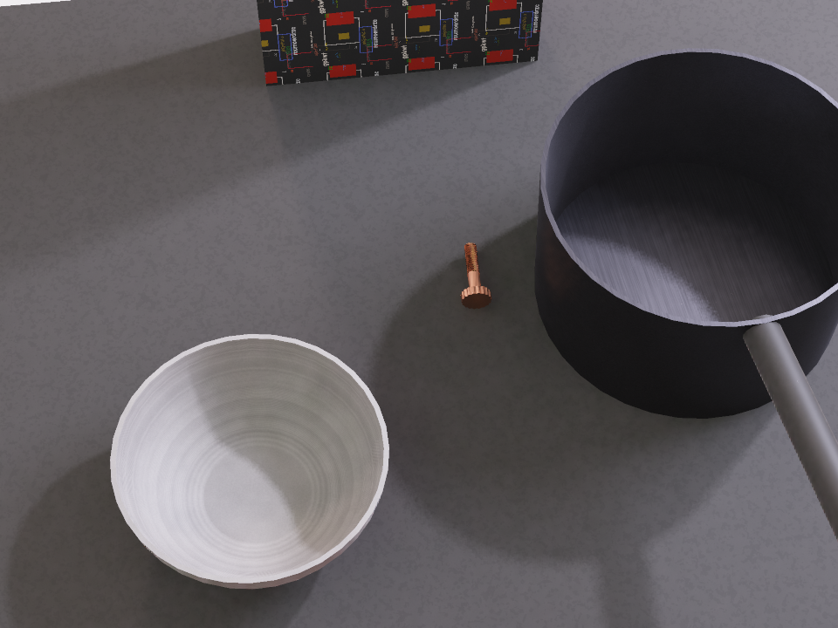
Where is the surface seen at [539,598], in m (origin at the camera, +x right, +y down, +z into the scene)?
(0.070, 0.165, 1.049)

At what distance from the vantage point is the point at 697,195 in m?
1.192

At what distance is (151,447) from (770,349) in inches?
14.33

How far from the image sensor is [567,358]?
44.40 inches

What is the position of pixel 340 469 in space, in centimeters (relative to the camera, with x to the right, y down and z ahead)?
(-4.7, 9.3, 107.9)

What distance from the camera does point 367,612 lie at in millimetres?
1045

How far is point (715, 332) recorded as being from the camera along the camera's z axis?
3.339 ft

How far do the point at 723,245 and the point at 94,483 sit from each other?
1.398ft

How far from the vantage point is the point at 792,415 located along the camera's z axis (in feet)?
3.191

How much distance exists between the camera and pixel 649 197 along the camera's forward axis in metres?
1.192

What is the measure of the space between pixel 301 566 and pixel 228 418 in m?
0.135

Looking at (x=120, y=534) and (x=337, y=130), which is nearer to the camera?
(x=120, y=534)

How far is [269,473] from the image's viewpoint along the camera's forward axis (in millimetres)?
1087

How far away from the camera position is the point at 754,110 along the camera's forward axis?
1.146 m

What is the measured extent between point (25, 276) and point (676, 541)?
444mm

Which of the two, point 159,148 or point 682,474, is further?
point 159,148

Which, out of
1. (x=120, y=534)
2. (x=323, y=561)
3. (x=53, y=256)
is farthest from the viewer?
(x=53, y=256)
